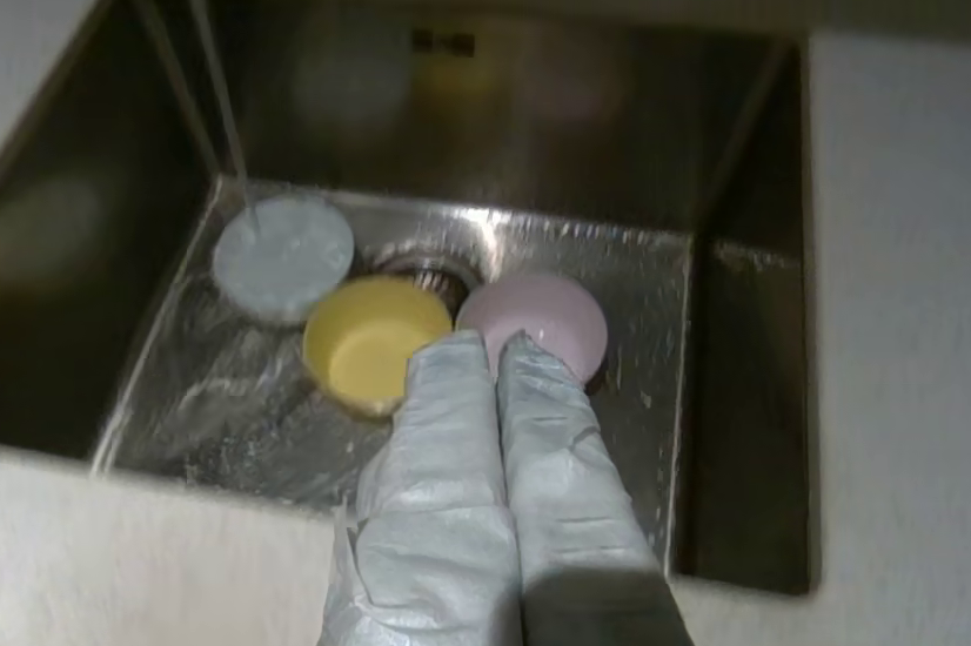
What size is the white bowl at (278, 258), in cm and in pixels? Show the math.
True span ≈ 11.6 cm
Edges: (233, 304), (332, 205)
Span in the image = √((332 − 233)² + (304 − 205)²) = 140 px
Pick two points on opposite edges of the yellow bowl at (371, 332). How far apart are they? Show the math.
True span ≈ 10.8 cm
Edges: (328, 394), (410, 278)
Span in the image = √((410 − 328)² + (394 − 278)²) = 142 px
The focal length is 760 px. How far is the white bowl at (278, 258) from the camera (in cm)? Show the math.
Depth = focal length × true span / span in the image = 760 × 11.6 / 140 = 63.0 cm
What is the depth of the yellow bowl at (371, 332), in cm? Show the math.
Depth = focal length × true span / span in the image = 760 × 10.8 / 142 = 57.8 cm
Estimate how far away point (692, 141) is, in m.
0.57
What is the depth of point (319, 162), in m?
0.66
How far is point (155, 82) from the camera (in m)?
0.58
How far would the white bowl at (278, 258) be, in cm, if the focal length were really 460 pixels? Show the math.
Depth = focal length × true span / span in the image = 460 × 11.6 / 140 = 38.1 cm
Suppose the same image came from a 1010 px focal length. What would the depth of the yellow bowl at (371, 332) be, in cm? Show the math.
Depth = focal length × true span / span in the image = 1010 × 10.8 / 142 = 76.8 cm
